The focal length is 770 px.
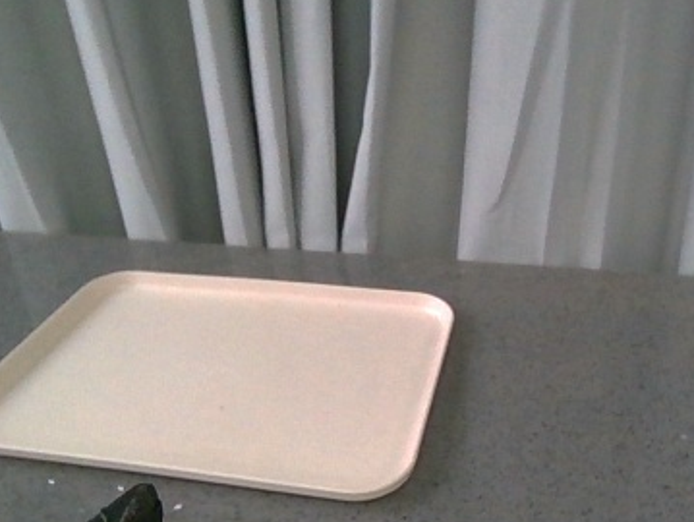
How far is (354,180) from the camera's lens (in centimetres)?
67.6

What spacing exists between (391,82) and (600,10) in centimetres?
16.9

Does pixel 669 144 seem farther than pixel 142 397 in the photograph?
Yes

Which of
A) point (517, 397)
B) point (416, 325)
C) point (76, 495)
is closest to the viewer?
point (76, 495)

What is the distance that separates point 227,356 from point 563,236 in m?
0.299

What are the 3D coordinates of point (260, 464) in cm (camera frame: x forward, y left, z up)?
(46.1, 5.2, -12.3)

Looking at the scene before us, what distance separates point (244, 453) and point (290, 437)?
3.0 cm

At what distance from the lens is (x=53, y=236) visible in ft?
2.605

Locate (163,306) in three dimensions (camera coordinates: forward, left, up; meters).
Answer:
(0.647, 0.149, -0.039)

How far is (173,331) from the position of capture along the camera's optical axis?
0.608 metres

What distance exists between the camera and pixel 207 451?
0.476 metres

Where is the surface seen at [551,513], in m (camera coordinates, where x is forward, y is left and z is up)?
(0.408, -0.114, -0.140)

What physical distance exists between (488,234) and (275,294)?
7.45 inches

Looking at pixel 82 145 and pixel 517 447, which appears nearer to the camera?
pixel 517 447

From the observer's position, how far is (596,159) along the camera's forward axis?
612 millimetres

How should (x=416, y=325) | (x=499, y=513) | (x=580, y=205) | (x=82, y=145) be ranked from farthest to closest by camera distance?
(x=82, y=145)
(x=580, y=205)
(x=416, y=325)
(x=499, y=513)

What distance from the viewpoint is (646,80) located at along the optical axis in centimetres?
57.8

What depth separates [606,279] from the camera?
25.65 inches

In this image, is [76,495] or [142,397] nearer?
[76,495]

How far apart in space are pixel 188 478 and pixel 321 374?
126 mm

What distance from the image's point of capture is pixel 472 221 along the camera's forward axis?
664 millimetres

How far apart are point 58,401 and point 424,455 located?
254mm

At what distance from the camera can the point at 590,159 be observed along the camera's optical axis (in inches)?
24.17
